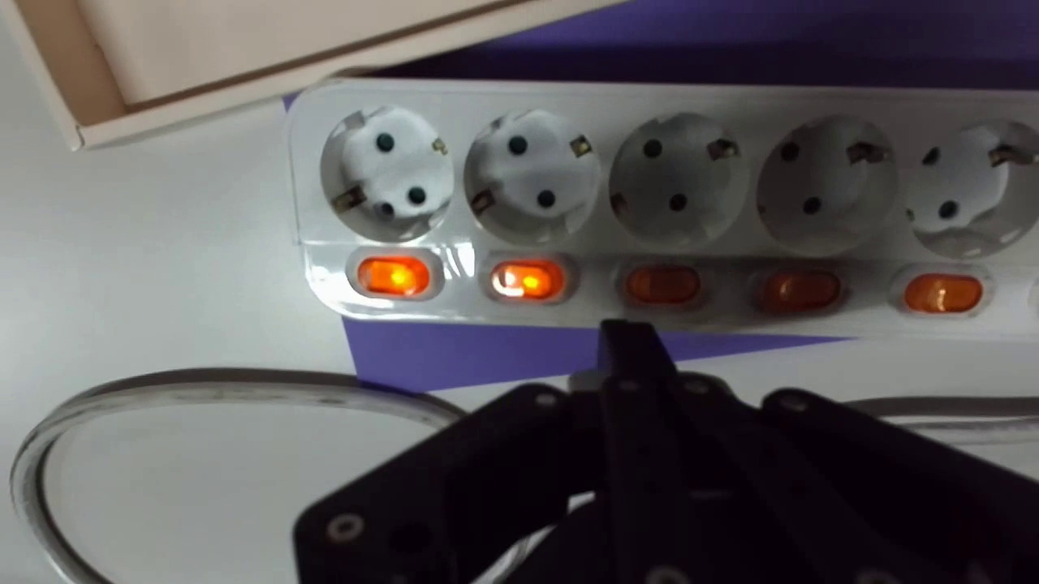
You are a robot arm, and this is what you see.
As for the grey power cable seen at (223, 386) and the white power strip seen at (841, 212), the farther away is the grey power cable.
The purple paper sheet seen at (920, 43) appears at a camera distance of 193 millimetres.
